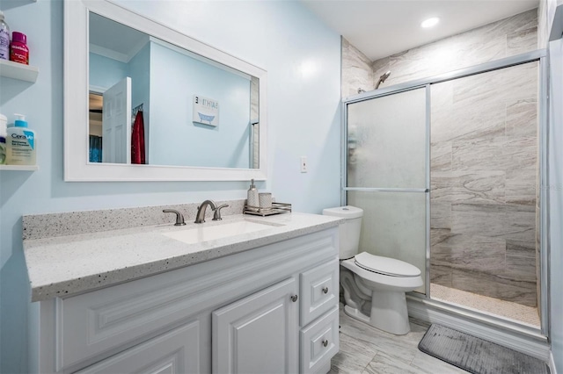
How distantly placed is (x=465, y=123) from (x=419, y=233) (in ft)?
3.93

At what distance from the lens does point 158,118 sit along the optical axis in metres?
1.29

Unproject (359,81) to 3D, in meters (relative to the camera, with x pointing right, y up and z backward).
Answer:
(0.82, 1.12, -2.76)

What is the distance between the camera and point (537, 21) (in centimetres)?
205

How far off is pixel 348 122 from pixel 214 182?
1.53 meters

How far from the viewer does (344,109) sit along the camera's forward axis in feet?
8.10

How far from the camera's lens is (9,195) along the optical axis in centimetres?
88

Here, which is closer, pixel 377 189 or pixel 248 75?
pixel 248 75

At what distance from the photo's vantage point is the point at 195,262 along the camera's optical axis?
2.59 feet

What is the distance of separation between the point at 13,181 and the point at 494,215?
314 centimetres

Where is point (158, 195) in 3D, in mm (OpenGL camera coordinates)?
(-586, -40, -1249)

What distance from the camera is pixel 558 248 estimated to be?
137 centimetres

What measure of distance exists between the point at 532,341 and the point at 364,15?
8.47 feet

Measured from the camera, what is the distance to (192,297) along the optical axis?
0.79 metres

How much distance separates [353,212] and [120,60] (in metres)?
1.80

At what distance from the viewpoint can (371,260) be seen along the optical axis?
2.05 meters

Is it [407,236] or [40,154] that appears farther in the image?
[407,236]

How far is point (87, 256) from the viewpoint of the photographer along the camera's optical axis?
728mm

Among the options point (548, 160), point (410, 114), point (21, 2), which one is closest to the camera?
point (21, 2)

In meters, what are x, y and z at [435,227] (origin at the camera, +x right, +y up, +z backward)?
(1.53, -0.41, -2.59)

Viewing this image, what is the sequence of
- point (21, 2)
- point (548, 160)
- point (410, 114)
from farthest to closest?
point (410, 114) → point (548, 160) → point (21, 2)

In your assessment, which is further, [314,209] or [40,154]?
[314,209]

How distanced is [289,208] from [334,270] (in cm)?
48
